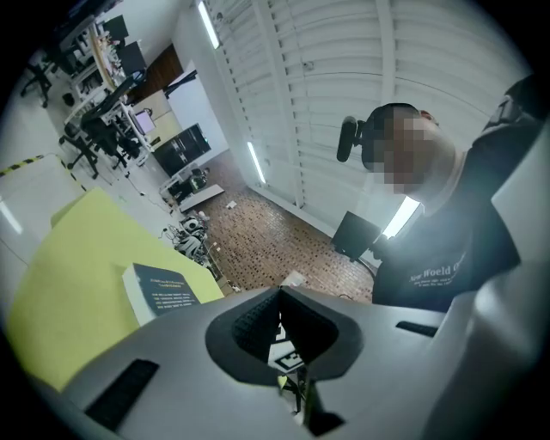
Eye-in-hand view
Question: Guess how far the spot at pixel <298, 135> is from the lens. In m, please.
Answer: 2.17 m from the camera.

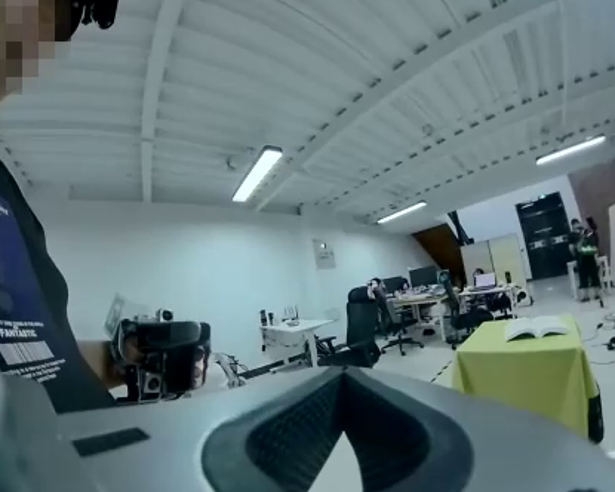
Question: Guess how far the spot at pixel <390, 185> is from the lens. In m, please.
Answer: 4.16 m from the camera.

